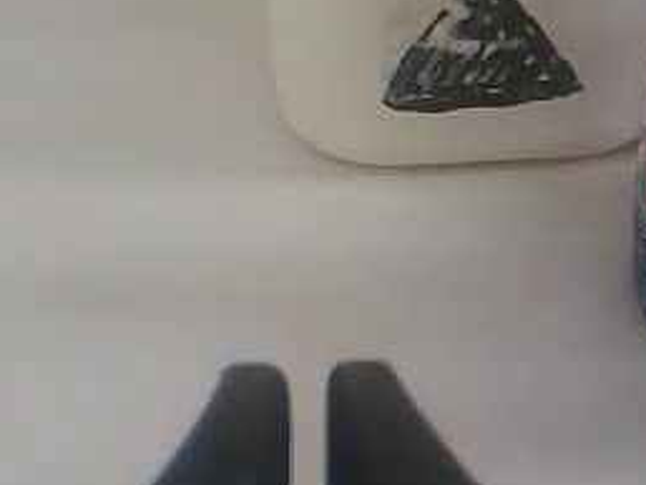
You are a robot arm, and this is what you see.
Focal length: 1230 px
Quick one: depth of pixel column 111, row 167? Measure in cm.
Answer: Close to 49.9 cm.
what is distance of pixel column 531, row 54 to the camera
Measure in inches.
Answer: Estimated at 17.6 in.
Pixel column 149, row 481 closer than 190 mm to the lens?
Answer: no
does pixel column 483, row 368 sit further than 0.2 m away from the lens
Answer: yes
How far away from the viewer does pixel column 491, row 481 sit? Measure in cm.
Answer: Roughly 35.7 cm from the viewpoint.
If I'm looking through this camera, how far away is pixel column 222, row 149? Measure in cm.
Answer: Roughly 50.6 cm from the viewpoint.
